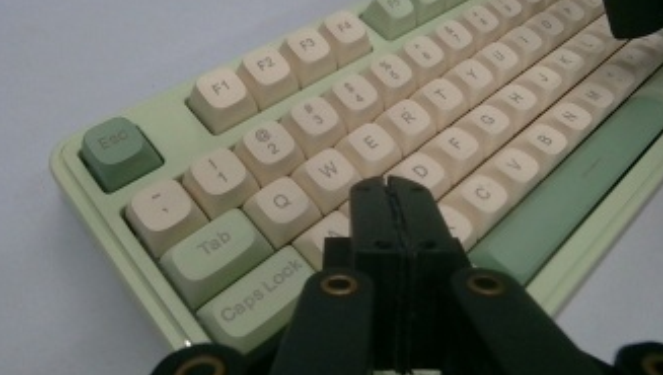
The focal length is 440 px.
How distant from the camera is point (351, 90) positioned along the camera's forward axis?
0.158 m

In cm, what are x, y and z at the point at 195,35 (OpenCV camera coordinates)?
(-6.9, -7.7, 22.4)

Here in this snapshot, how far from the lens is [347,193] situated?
0.142 meters

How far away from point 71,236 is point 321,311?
0.429ft

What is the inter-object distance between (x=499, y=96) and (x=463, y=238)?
0.068m

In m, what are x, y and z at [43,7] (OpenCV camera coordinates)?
(-0.149, -0.094, 0.229)

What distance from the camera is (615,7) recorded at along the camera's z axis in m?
0.159

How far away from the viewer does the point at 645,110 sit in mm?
174

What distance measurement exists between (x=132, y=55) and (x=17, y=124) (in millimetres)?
59

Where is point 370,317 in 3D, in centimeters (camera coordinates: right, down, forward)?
(0.5, 1.8, 6.1)

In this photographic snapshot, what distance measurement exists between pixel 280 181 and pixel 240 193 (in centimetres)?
1.3

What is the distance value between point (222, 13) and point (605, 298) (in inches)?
8.72

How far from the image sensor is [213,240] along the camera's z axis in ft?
0.406

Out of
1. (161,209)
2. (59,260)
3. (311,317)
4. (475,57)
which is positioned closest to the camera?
(311,317)

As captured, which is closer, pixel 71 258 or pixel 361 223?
pixel 361 223

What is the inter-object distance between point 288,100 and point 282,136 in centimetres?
2.2

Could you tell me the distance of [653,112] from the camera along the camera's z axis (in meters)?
0.174

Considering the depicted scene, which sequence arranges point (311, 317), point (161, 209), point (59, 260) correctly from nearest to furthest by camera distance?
1. point (311, 317)
2. point (161, 209)
3. point (59, 260)

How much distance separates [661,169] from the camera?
0.541 feet

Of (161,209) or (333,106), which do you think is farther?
(333,106)

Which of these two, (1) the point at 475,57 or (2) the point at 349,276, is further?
(1) the point at 475,57

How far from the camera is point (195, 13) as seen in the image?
235mm

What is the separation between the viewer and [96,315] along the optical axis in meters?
0.141
